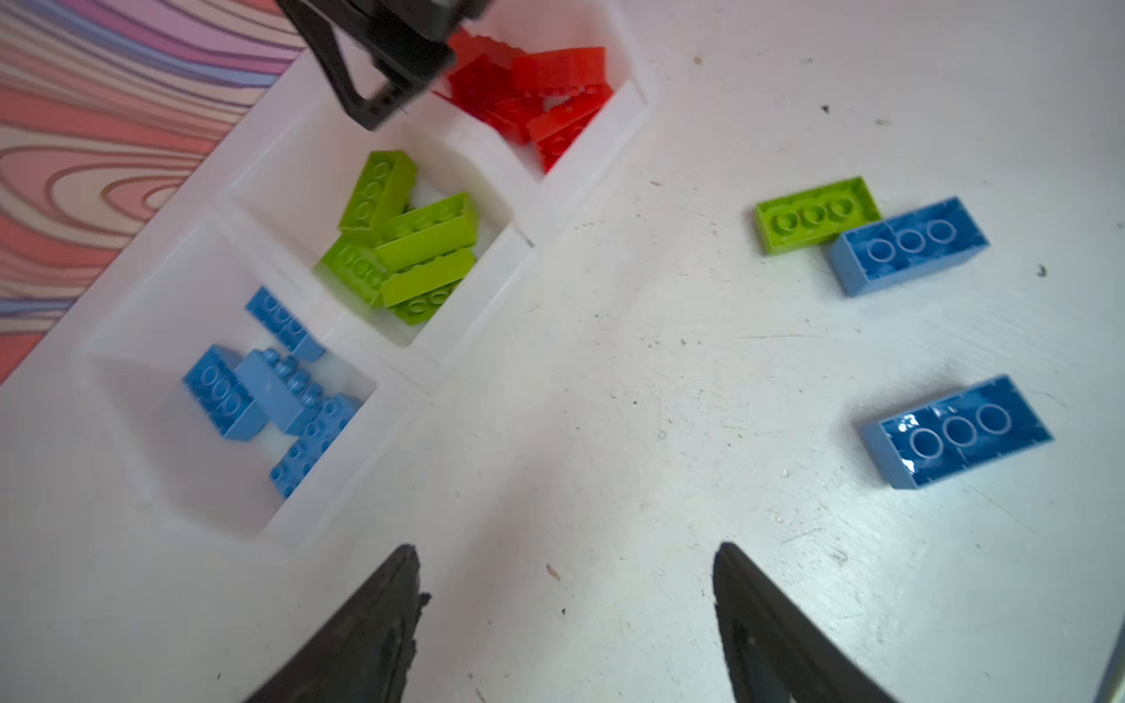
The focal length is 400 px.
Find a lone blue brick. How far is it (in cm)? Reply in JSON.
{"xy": [957, 430], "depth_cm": 18.9}
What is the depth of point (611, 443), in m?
0.236
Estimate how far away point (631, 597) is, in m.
0.211
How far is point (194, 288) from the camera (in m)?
0.261
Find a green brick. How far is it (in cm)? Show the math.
Position in the image: (817, 212)
Opposite edges: (757, 232), (873, 201)
Span in the image = sqrt((873 - 757)^2 + (232 - 201)^2) = 120 px
Real span: about 7.0 cm
Depth = focal length * real span / span in the image = 400 * 7.0 / 120 = 23.3 cm
